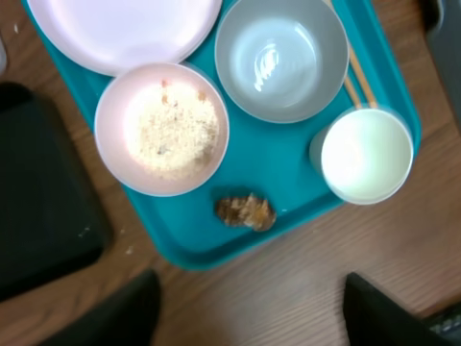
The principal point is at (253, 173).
Query: Work out the vector from the gripper's fingertips to the small white cup, giving x, y, z in centimeters along the camera axes x right, y down, z forward.
Result: 8.9, -5.4, 15.6
